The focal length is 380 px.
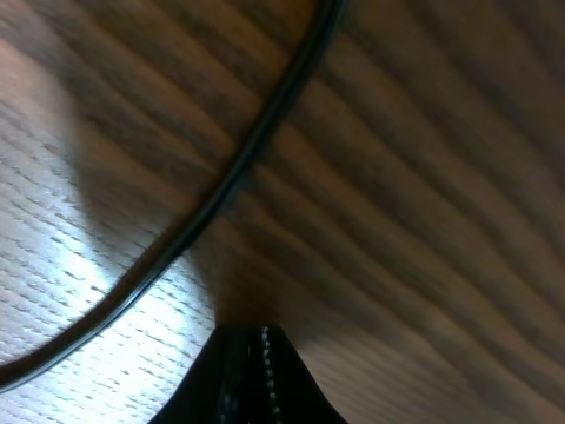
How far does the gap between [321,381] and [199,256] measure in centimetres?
5.3

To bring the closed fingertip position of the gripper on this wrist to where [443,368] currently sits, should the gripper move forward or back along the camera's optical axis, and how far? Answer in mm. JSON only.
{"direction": "forward", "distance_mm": 18}

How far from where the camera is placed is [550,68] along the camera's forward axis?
0.078 meters

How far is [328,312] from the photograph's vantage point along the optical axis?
0.097 meters

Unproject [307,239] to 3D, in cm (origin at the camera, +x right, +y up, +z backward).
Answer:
(0.5, -0.6, -8.6)

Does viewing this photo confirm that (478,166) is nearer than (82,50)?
No

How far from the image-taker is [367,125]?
0.077m

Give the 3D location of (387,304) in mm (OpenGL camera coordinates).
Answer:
(26, -23, -98)

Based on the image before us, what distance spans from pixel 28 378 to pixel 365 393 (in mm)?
91

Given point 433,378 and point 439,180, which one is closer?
point 439,180

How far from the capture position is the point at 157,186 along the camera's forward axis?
75 millimetres

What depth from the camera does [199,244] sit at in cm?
8.2

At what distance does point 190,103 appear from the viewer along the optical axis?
0.069 metres

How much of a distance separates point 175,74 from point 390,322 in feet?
0.257

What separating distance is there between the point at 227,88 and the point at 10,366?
8.6 centimetres

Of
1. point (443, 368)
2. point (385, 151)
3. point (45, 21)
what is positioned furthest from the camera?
point (443, 368)

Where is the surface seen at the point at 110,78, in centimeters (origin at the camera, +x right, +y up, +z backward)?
(-3.1, 2.4, -6.5)

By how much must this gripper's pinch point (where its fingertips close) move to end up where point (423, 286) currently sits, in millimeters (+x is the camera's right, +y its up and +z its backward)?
(44, 15, -3)

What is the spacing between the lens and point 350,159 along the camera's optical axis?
0.261 ft

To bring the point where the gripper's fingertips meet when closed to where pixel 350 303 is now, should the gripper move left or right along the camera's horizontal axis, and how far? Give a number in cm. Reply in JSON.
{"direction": "right", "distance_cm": 2.6}

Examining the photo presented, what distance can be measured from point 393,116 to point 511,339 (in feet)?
0.251

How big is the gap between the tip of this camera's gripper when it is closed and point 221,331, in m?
0.011

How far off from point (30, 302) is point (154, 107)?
0.176 feet

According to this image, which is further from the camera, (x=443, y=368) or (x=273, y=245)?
(x=443, y=368)

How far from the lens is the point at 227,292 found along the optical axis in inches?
3.51

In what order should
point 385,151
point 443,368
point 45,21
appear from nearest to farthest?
point 45,21
point 385,151
point 443,368

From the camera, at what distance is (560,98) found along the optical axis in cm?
8.1
